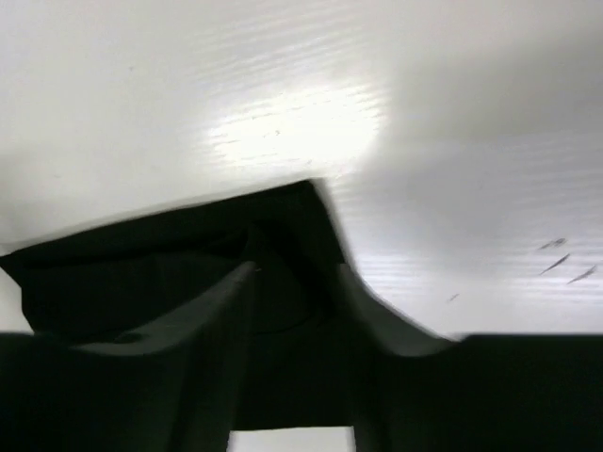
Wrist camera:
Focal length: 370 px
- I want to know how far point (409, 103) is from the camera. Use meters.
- 0.181 m
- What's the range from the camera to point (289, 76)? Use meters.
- 0.195 m
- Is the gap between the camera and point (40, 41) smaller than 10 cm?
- no
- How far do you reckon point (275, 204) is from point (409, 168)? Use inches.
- 3.2 in
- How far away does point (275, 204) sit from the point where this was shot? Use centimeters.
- 22.6 cm
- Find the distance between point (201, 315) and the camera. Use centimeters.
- 9.1 cm
